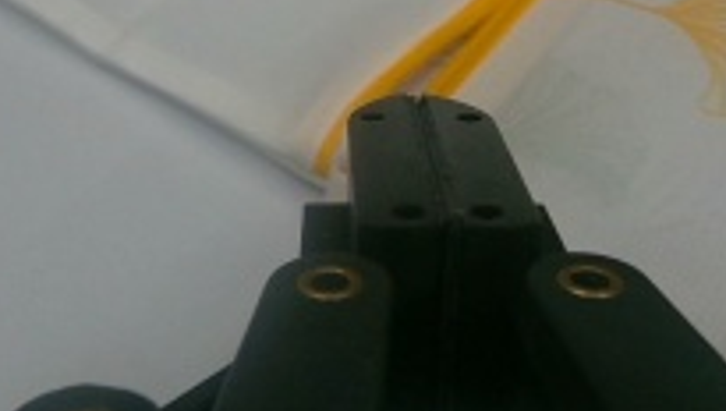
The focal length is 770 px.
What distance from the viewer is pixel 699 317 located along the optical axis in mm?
140

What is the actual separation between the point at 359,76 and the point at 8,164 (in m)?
0.083

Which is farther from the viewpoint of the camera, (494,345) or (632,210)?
(632,210)

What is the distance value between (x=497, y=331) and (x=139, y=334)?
0.090 m

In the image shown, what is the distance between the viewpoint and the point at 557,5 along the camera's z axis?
18.7 centimetres

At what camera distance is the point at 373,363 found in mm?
61

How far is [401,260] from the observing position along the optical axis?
0.078 m

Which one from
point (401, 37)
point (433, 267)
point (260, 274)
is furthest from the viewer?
point (401, 37)

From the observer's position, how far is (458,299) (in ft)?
0.259

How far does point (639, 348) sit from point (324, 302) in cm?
2.7

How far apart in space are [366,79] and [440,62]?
1.8 centimetres

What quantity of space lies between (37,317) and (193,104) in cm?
5.9

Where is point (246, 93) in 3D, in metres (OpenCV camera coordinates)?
(-0.028, -0.026, 0.181)

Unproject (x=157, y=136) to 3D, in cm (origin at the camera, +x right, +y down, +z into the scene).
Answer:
(-4.7, -1.6, 17.7)

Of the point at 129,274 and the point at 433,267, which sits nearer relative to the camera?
the point at 433,267

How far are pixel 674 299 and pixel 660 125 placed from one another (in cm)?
4.2

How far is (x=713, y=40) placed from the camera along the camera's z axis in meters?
0.177

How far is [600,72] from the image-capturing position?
0.174 metres

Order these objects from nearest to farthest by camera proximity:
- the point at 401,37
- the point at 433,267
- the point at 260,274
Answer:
the point at 433,267 → the point at 260,274 → the point at 401,37

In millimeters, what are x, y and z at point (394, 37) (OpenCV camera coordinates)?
(8, -41, 186)

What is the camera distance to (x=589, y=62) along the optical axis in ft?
0.579

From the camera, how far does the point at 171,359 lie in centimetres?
14.6
